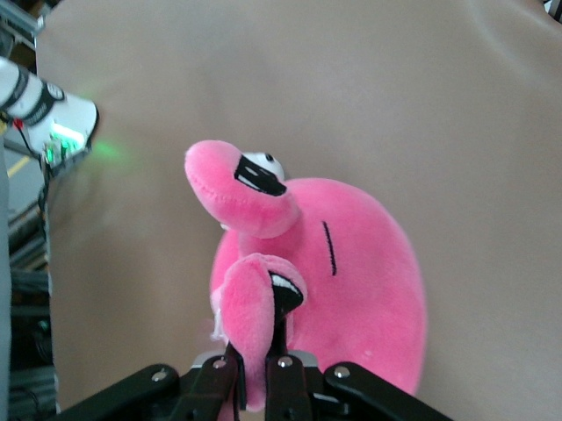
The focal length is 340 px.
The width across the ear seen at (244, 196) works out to 1.1 inches.
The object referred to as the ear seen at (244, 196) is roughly 2.0 inches long.
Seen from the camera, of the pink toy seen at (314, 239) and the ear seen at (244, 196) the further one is the pink toy.
